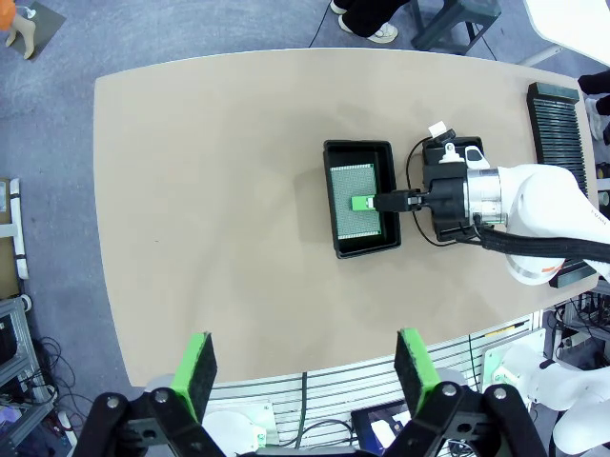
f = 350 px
The BCB near [353, 190] from pixel [422, 240], distance in centimeters? Tell me briefly.
About 16.7 centimetres, straight-line.
Is it pixel [378, 433] or pixel [149, 155] that's closer to the camera? Answer in a sentence.
That would be pixel [149, 155].
Straight-line distance, pixel [378, 433] to pixel [149, 155] in centimeters? Tell me briefly.
About 77.9 centimetres.
From where this photo was taken, how far away is the BCB near [353, 190] in centimeters? Tell me briefly.
About 59.7 centimetres.
I need to know if pixel [200, 135] is closer than 40 centimetres to the camera. Answer yes or no.
No.
For this image, is pixel [422, 240] less than 30 centimetres away from the camera? Answer yes or no.
No.
Pixel [325, 66] and pixel [200, 135]: distance in centimeters? Tell me briefly.
Close to 26.0 centimetres.
Find the depth of pixel [407, 286]. Measure in centimeters. Answer in a sentence.
The camera is 62.7 centimetres from pixel [407, 286].
